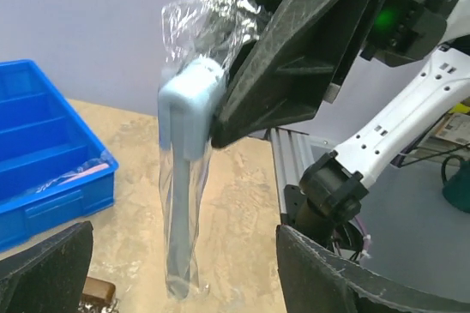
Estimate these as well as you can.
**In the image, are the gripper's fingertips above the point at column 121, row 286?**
Yes.

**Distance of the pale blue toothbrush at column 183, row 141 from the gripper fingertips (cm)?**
The gap is 5.6 centimetres.

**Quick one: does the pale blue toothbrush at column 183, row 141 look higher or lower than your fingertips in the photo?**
In the photo, the pale blue toothbrush at column 183, row 141 appears higher than the fingertips.

